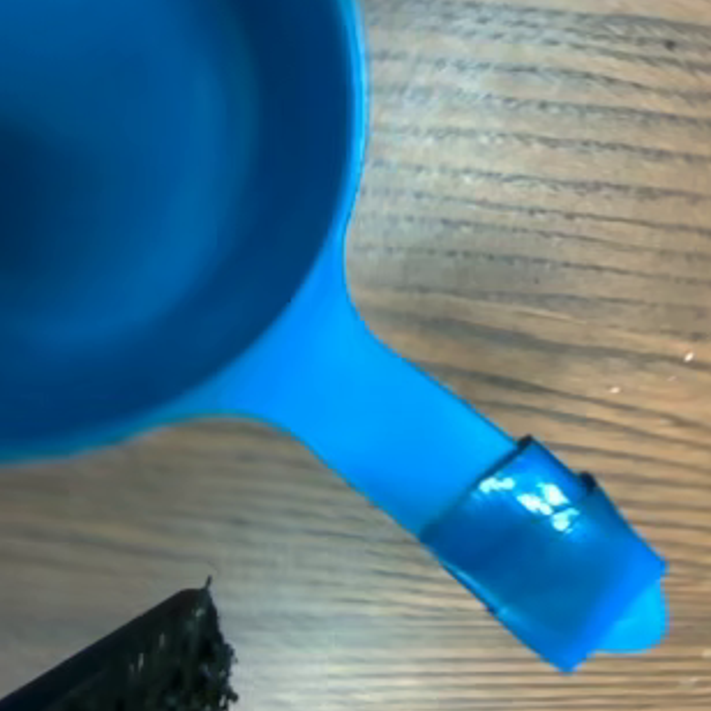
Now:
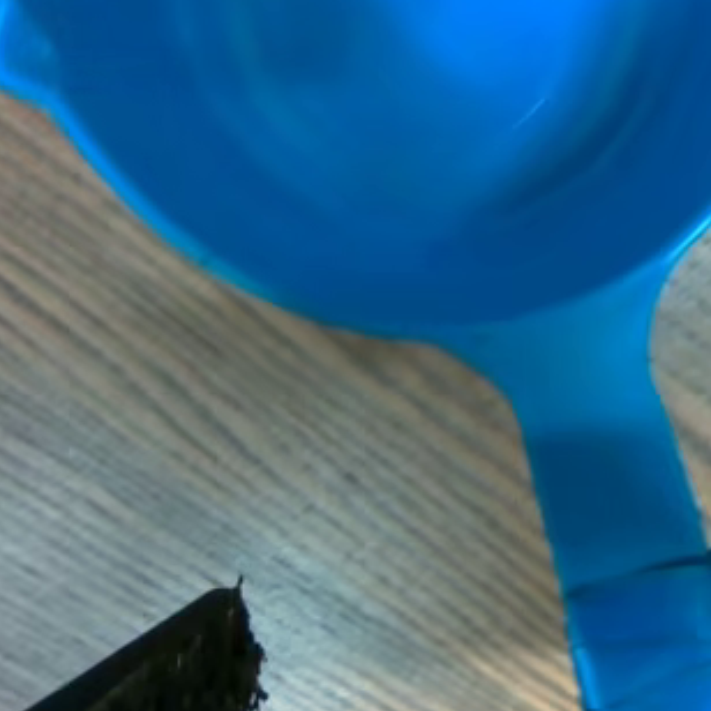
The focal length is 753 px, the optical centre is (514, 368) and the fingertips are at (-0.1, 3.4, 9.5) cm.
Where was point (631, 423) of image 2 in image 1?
[389, 389]
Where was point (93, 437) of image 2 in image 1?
out of view
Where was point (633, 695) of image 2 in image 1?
[521, 580]
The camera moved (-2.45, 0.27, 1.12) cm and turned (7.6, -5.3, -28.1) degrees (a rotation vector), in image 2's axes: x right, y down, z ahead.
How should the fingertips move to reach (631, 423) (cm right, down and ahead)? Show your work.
In image 1: (389, 389)
Lens distortion: small
Without the rotation = (389, 389) rotated by (-7.6, 5.3, 28.1) degrees = (437, 440)
Parallax in x = 437 − 631 = -194 px
Pixels from centre = 437 − 514 = -77 px
Depth = (focal length × move right − pixels from centre × move ahead) / parallax = (753 × (-2.45) − (-77) × 1.12) / (-194) = (-1844.85 − (-86.24)) / (-194) = -1758.61 / (-194) = 9.1 cm
Right of the camera = (x − centre x) × depth / focal length = (631 − 514) × 9.1 / 753 = 1.4 cm
Down from the camera = (y − centre y) × depth / focal length = (423 − 368) × 9.1 / 753 = 0.7 cm
From the fingertips = (right, down, depth) − fingertips = (1.4, 0.7, 9.1) − (-0.1, 3.4, 9.5) = (1.5, -2.7, -0.4) cm
Would closing now pinch that exact spot? no
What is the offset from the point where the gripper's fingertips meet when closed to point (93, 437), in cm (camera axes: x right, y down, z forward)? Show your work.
In image 1: out of view, so can't triangulate
Estimated depth ≈ 13.4 cm
Right of the camera = (x − centre x) × depth / focal length = (93 − 514) × 13.4 / 753 = -7.5 cm
Down from the camera = (y − centre y) × depth / focal length = (437 − 368) × 13.4 / 753 = 1.2 cm
From the fingertips = (right, down, depth) − fingertips = (-7.5, 1.2, 13.4) − (-0.1, 3.4, 9.5) = (-7.4, -2.2, 3.9) cm
Would closing now pinch that exact spot? no
